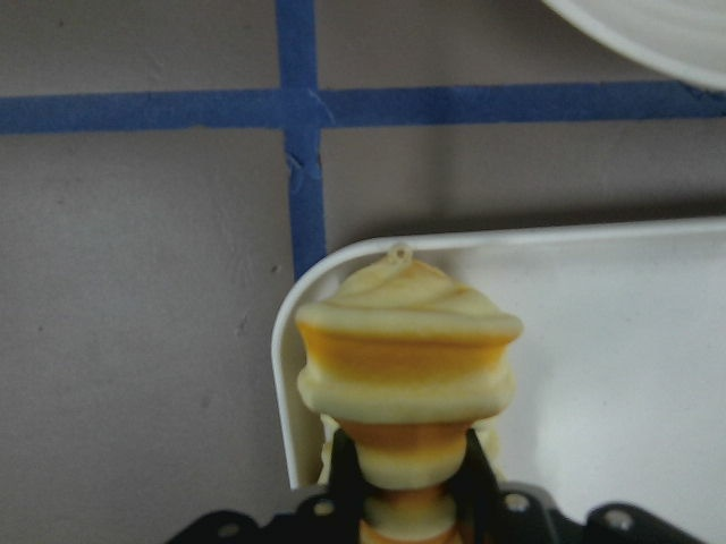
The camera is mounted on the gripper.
- Range to pixel column 666, row 187?
- 15 cm
- Which one is farther, camera-wise: pixel column 123, row 275 or pixel column 94, row 22?
- pixel column 123, row 275
- Give the depth of pixel column 234, row 185 relative to the camera.
- 15 cm
- Depth estimate for pixel column 200, row 64, please.
- 14 cm
- Can you tell how far pixel column 95, row 110 is from the camera?
- 14 cm
- How far away from the viewer does pixel column 225, row 185 sit?
- 15 cm
